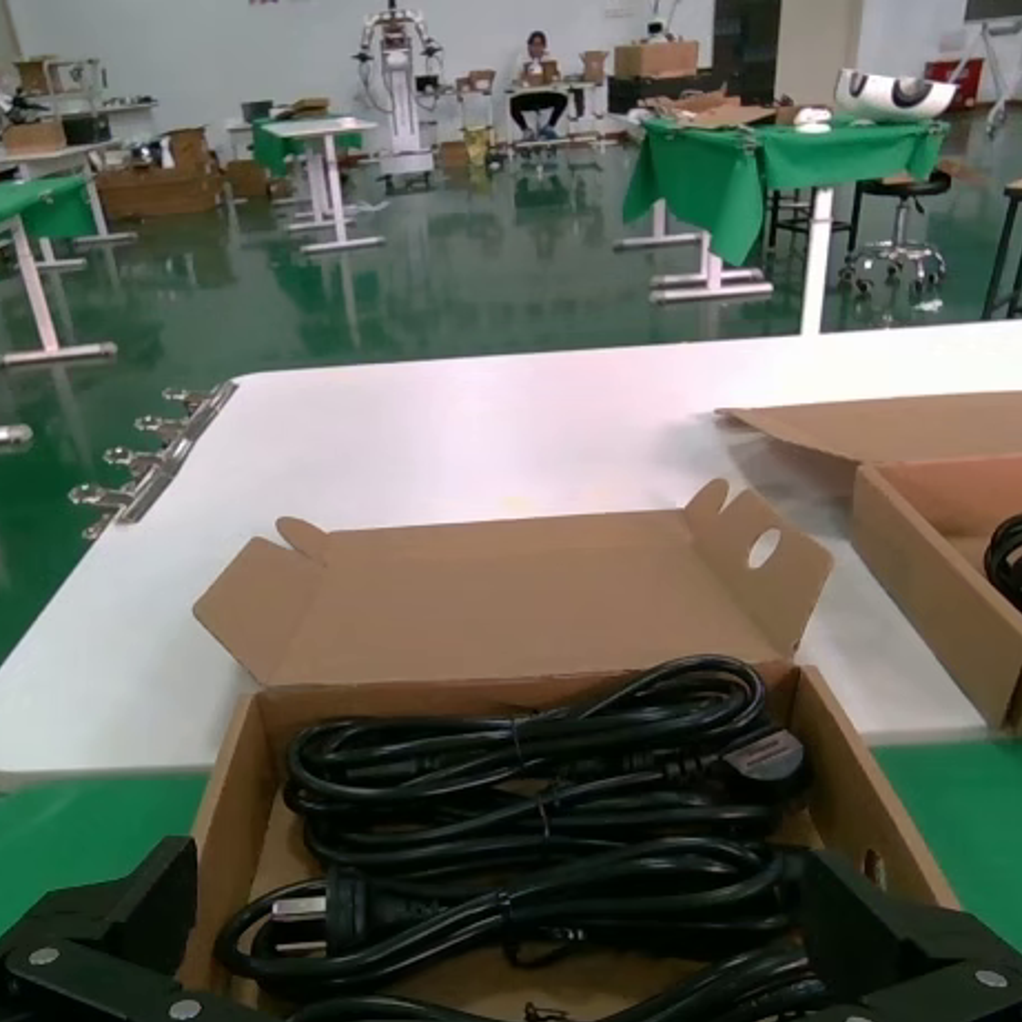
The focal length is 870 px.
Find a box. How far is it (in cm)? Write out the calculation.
Position in the image: (668, 56)
Opposite edges: (617, 58), (699, 58)
Span in pixels = 699 − 617 = 82 px
Real span ≈ 40.8 cm
Depth = focal length × real span ÷ span in pixels = 870 × 40.8 ÷ 82 = 432.9 cm
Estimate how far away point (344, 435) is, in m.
0.716
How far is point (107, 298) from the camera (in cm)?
447.1
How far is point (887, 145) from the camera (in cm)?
216.2
